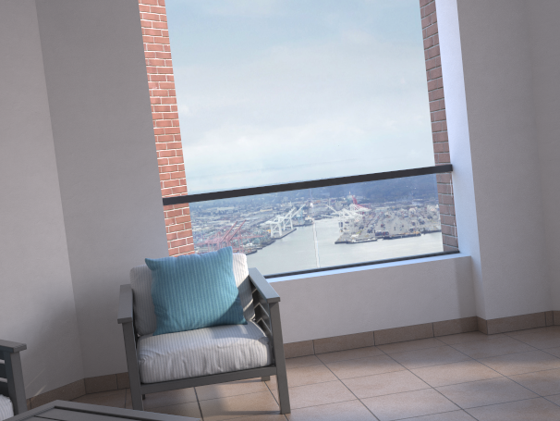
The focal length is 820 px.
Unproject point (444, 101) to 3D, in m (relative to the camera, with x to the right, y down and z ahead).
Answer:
(1.10, -0.73, 5.54)

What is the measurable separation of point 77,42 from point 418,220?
2477mm

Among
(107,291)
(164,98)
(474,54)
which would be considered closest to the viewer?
(107,291)

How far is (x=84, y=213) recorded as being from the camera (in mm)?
4808

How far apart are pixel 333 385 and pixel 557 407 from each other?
48.1 inches

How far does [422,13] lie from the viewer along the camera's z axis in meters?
5.74

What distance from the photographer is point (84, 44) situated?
188 inches

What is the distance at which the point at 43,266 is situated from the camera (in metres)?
4.66

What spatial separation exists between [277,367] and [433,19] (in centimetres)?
274

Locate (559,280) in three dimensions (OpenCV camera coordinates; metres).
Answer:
(1.79, 0.45, 5.29)

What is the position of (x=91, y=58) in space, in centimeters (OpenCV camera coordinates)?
(-111, -89, 478)

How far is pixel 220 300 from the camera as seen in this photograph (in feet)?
14.3

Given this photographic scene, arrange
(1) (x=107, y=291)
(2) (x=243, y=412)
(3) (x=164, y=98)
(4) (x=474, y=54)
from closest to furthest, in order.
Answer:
(2) (x=243, y=412), (1) (x=107, y=291), (4) (x=474, y=54), (3) (x=164, y=98)

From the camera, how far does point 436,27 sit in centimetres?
552

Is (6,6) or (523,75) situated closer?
(6,6)

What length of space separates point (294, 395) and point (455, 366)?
0.94 metres

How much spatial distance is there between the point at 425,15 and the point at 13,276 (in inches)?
127

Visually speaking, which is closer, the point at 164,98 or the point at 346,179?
the point at 346,179

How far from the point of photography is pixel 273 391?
14.8 ft

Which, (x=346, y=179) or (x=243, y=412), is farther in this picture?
(x=346, y=179)

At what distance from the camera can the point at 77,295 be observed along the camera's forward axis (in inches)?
190

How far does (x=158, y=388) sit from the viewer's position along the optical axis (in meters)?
3.98

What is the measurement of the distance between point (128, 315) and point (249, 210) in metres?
1.57
